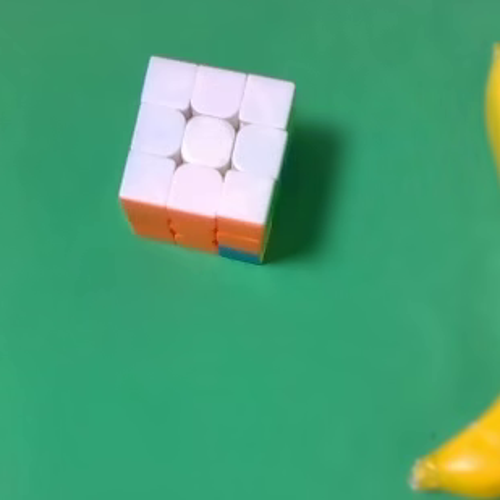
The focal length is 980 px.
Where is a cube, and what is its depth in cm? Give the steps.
Pixel: (212, 125)
Opposite edges: (187, 247), (223, 69)
Size in the image = √((223 − 187)² + (247 − 69)²) = 182 px
Physical size ≈ 7.3 cm
Depth = focal length × physical size / size in the image = 980 × 7.3 / 182 = 39.3 cm
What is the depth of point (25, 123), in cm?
42.6
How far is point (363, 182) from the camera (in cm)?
41.7
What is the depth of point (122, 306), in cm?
41.5
